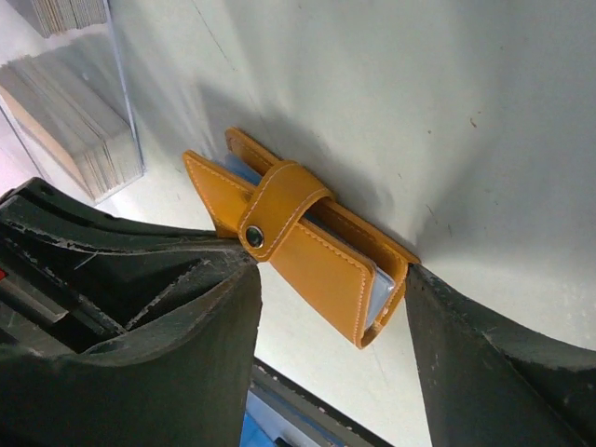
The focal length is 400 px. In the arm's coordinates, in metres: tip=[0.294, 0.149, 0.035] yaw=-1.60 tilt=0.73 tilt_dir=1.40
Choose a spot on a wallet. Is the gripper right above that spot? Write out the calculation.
Wallet: at (334, 256)
Where the gripper would land: (343, 261)
Offset right in the picture ≈ -0.004 m
Offset up in the picture ≈ 0.000 m
Picture right, in the arm's axes = (cos(yaw), sin(yaw)) = (cos(-1.60), sin(-1.60)) = (-0.029, -1.000)
Picture up, in the arm's axes = (-sin(yaw), cos(yaw)) = (1.000, -0.029)
Move = offset right × picture right + offset up × picture up = -0.004 × (-0.029, -1.000) + 0.000 × (1.000, -0.029) = (0.000, 0.004) m
Goal = tip + move = (0.294, 0.149) + (0.000, 0.004) = (0.294, 0.153) m
Distance to move = √(0.000² + 0.004²) = 0.004 m
Lined up (within 0.02 m)? 0.004 < 0.02, so yes
